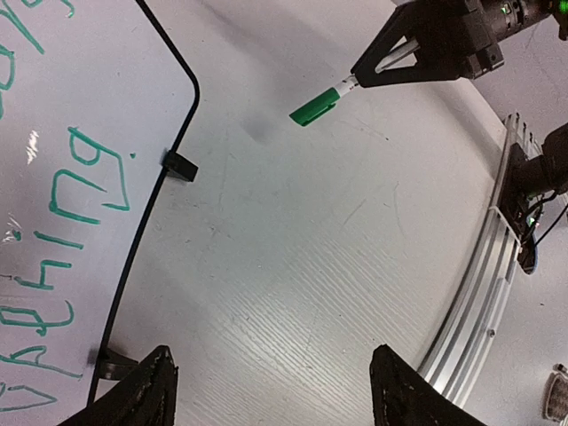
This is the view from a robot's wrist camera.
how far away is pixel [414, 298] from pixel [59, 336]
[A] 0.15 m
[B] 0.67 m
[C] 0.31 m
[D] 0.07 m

[C]

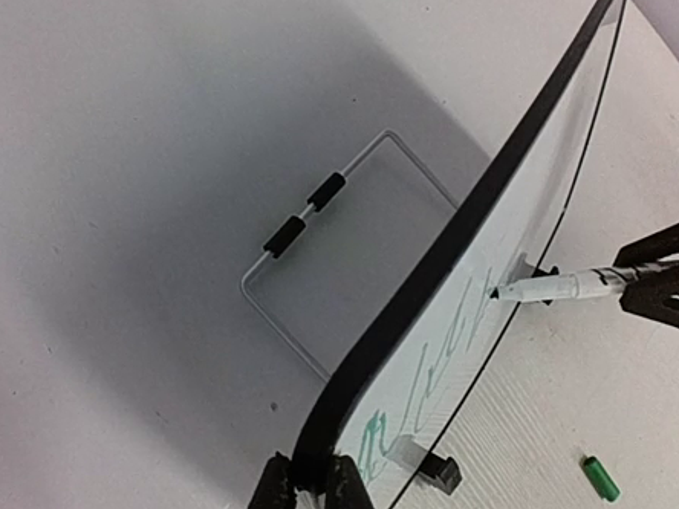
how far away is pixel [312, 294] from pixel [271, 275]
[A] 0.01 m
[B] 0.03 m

[B]

